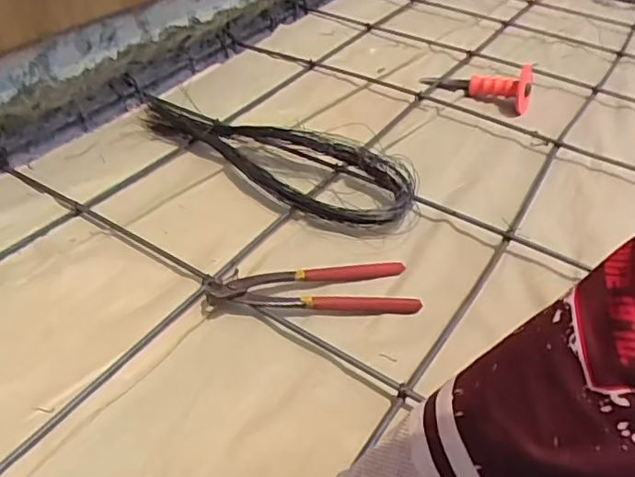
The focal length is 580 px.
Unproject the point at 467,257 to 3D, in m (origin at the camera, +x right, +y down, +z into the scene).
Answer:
(0.181, 0.023, 0.696)

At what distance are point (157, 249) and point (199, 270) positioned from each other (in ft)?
0.184

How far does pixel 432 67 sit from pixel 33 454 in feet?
2.905

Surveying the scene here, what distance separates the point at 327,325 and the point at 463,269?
196 millimetres

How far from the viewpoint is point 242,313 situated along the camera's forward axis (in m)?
0.592

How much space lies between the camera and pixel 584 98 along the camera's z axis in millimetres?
1025

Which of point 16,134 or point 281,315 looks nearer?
point 281,315

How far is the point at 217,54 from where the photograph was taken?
1.057 m

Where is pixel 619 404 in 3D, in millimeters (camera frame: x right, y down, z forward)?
(131, 72, 250)

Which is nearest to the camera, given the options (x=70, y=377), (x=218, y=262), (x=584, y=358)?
(x=584, y=358)

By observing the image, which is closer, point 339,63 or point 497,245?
point 497,245

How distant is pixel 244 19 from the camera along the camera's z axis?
109.0 centimetres

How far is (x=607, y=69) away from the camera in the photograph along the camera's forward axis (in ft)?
3.691

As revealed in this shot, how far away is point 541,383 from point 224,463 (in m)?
0.287

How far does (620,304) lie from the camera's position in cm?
25.2

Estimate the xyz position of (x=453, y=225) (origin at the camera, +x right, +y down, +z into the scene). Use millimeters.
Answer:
(169, -17, 720)

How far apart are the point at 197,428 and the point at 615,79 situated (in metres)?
0.979

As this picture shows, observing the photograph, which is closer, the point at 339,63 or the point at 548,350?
the point at 548,350

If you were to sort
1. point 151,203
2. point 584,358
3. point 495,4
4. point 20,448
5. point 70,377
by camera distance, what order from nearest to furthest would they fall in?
point 584,358 → point 20,448 → point 70,377 → point 151,203 → point 495,4

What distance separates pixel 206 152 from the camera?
2.726 feet

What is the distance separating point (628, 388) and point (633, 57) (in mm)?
1145

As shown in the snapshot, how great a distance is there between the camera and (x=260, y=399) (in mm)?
509

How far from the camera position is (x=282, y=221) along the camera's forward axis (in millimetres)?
714
